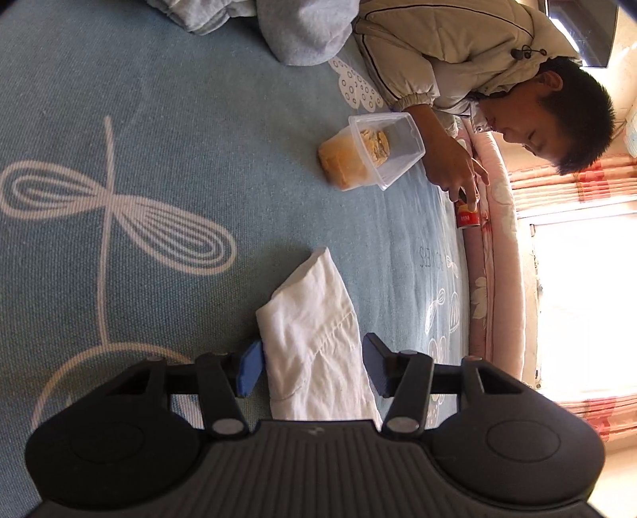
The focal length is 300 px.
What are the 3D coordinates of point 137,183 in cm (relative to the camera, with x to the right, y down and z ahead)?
(-7.1, -3.4, 9.9)

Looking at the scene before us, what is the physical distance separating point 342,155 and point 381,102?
22.4 centimetres

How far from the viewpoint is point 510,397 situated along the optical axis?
0.062m

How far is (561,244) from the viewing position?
1.843 metres

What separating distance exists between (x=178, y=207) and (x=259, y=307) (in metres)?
0.063

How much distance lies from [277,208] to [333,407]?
122 millimetres

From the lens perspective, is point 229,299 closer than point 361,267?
Yes

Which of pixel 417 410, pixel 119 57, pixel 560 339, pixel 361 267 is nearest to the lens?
pixel 417 410

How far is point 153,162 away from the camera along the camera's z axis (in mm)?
105

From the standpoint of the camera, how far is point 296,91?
0.187 metres

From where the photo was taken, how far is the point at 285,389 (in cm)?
13.6

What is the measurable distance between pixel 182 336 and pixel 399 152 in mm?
290

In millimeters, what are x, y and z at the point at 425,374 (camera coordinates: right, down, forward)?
(35, 33, 84)

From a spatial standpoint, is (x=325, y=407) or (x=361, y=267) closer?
(x=325, y=407)

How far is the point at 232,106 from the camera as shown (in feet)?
0.460

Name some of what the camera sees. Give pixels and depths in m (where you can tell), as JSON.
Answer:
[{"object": "cuff", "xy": [315, 319], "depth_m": 0.159}, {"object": "box", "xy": [374, 152]}]

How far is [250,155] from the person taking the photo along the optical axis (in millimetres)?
150

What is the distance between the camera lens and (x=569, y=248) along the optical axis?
1792mm
